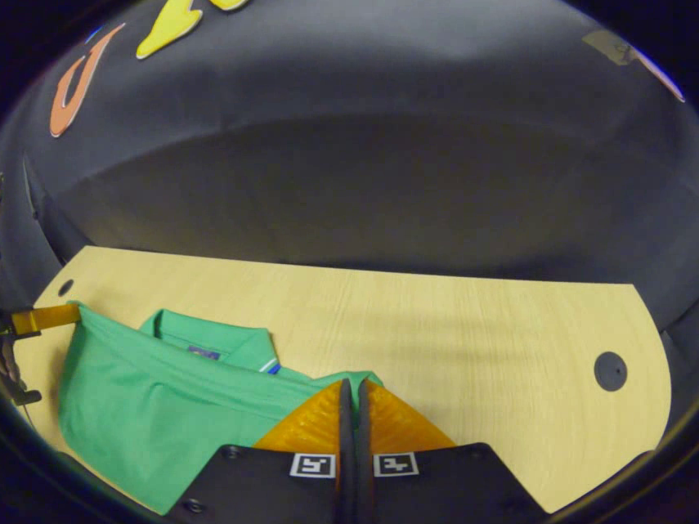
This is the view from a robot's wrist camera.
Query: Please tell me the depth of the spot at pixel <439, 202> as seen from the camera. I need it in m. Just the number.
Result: 0.218
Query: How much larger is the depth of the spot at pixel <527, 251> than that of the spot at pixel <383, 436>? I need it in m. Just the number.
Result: 0.157
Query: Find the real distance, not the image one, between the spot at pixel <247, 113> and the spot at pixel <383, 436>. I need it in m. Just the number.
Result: 0.260
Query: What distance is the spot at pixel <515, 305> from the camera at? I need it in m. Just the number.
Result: 0.226
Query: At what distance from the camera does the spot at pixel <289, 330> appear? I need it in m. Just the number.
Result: 0.224
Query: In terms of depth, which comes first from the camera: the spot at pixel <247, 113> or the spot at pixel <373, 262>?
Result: spot at pixel <247, 113>
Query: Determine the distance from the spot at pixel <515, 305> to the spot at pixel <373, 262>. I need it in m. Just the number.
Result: 0.164
